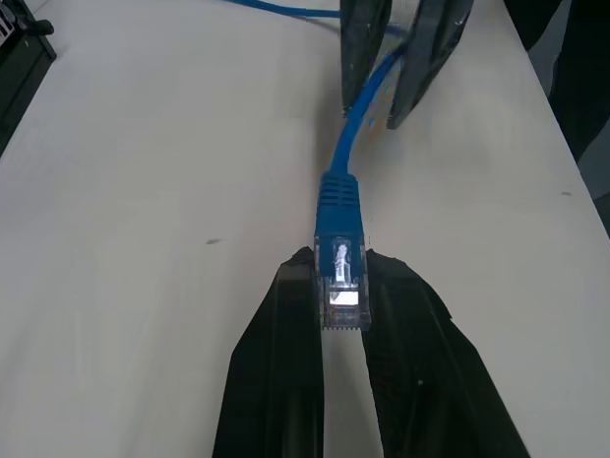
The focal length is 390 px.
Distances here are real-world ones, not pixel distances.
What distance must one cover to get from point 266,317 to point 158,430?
0.278 ft

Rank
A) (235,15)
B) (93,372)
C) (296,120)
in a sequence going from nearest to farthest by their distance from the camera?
1. (93,372)
2. (296,120)
3. (235,15)

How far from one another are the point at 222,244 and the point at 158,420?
71mm

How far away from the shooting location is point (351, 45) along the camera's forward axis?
0.122m

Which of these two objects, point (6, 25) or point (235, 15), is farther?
point (235, 15)

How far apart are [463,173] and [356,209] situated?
11.0 cm

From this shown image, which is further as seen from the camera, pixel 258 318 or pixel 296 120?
pixel 296 120

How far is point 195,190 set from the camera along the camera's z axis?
0.623 ft

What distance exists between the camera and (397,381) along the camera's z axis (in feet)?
0.217

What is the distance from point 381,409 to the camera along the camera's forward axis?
2.99 inches

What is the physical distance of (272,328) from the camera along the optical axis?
0.069 meters

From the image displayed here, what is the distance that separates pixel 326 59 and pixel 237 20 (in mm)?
87

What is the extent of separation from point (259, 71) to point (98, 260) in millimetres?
150

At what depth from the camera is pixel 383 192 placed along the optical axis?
0.590 feet

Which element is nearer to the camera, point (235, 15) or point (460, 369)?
point (460, 369)

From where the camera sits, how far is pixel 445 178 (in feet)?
0.601

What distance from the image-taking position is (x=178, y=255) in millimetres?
167

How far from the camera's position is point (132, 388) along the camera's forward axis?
13.5 cm

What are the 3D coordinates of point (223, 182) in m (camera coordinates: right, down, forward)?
(-0.040, -0.023, 0.191)

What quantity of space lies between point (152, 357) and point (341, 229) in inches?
3.67

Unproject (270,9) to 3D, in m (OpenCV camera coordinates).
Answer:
(-0.026, -0.166, 0.291)

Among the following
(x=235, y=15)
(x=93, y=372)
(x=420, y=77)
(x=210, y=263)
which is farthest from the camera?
(x=235, y=15)

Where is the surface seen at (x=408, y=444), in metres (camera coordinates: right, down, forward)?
(0.018, 0.037, 0.065)
